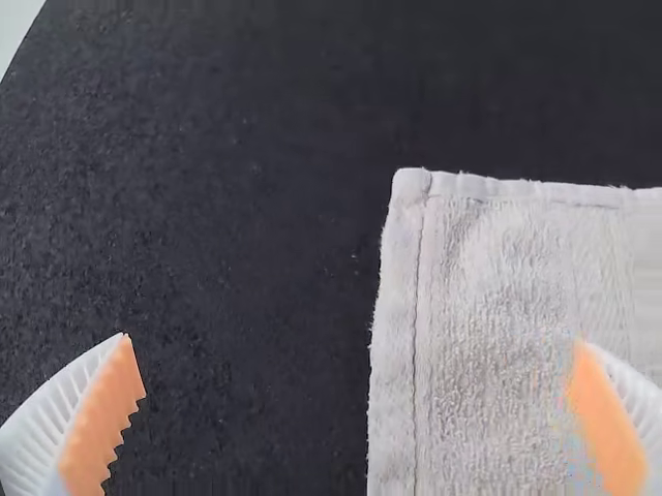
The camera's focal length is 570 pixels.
how far apart the surface at (425, 242) and the surface at (377, 382)

That's roughly 5.2 cm.

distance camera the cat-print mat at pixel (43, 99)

I can't tell, because I don't see any cat-print mat.

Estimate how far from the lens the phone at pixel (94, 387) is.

I can't spot any phone.

Give a pixel on the towel, and its distance along the optical axis in centimeters.

(507, 331), 17.9 cm

